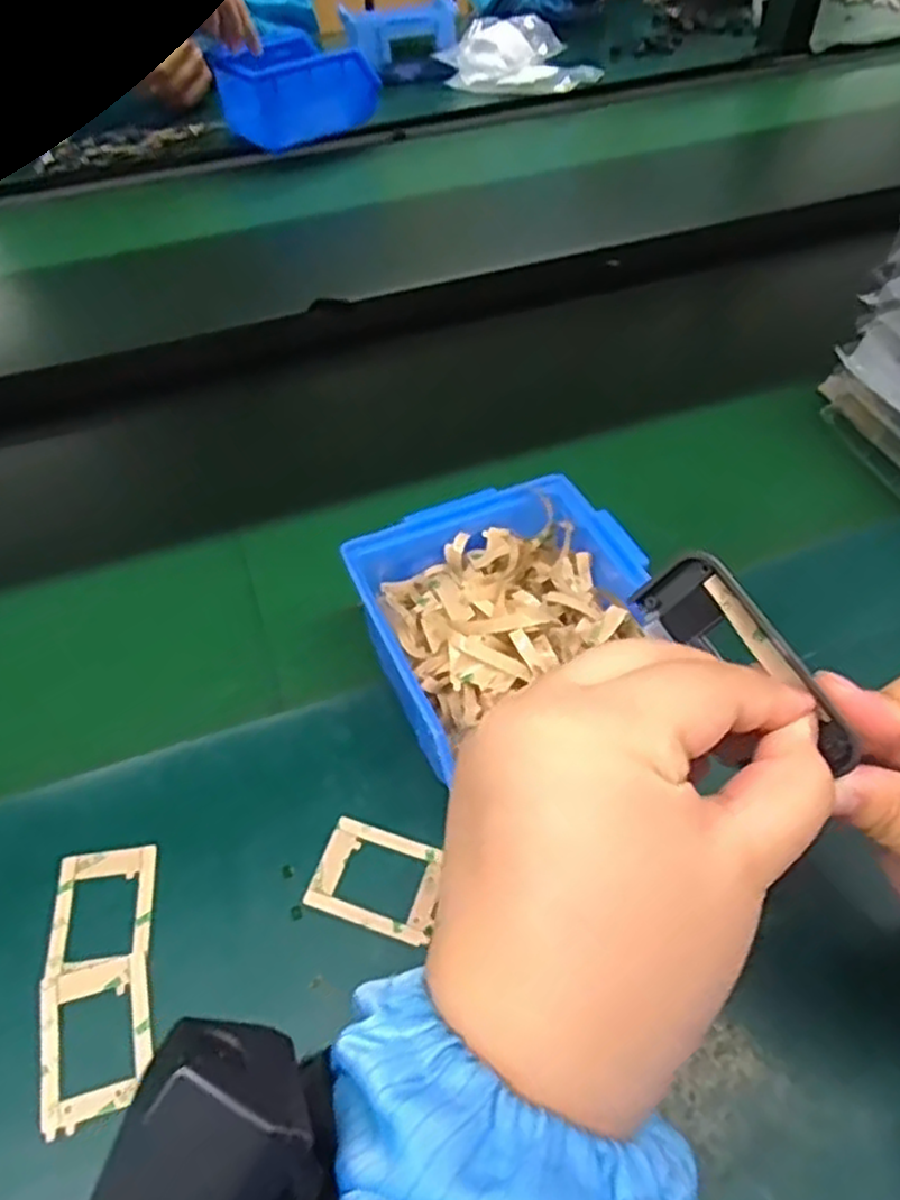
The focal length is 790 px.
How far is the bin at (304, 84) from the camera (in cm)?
79.9
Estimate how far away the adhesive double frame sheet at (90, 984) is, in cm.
31.5
